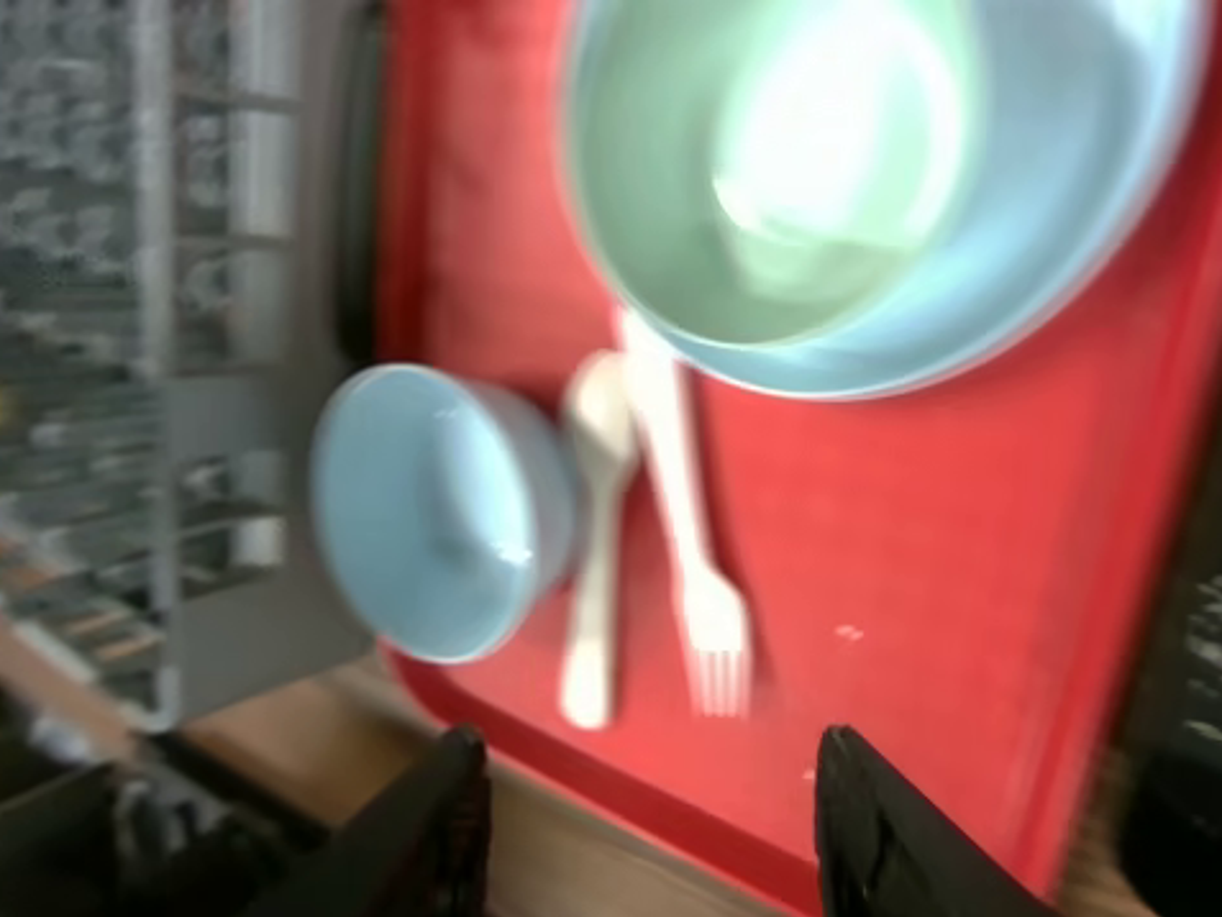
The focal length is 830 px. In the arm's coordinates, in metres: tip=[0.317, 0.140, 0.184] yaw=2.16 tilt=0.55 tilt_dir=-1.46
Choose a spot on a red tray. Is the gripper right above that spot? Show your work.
Red tray: pixel (941, 554)
Going straight down, the gripper lands at: (948, 472)
Gap right in the image ≈ 0.000 m
Gap up in the image ≈ -0.027 m
Image right, in the arm's axes = (cos(yaw), sin(yaw)) = (cos(2.16), sin(2.16)) = (-0.556, 0.831)
Image up, in the arm's axes = (-sin(yaw), cos(yaw)) = (-0.831, -0.556)
Move = gap right × image right + gap up × image up = 0.000 × (-0.556, 0.831) + (-0.027) × (-0.831, -0.556) = (0.022, 0.015) m
New position = tip + move = (0.317, 0.140) + (0.022, 0.015) = (0.339, 0.155) m
Length of the move = √(0.022² + 0.015²) = 0.027 m
Lined up (within 0.02 m)? 0.027 ≥ 0.02, so no
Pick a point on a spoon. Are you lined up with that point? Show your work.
Spoon: pixel (598, 413)
Going straight down, the gripper lands at: (948, 472)
Gap right in the image ≈ -0.130 m
Gap up in the image ≈ 0.010 m
Image right, in the arm's axes = (cos(yaw), sin(yaw)) = (cos(2.16), sin(2.16)) = (-0.556, 0.831)
Image up, in the arm's axes = (-sin(yaw), cos(yaw)) = (-0.831, -0.556)
Move = gap right × image right + gap up × image up = -0.130 × (-0.556, 0.831) + 0.010 × (-0.831, -0.556) = (0.064, -0.114) m
New position = tip + move = (0.317, 0.140) + (0.064, -0.114) = (0.381, 0.026) m
Length of the move = √(0.064² + (-0.114)²) = 0.131 m
Lined up (within 0.02 m)? 0.131 ≥ 0.02, so no
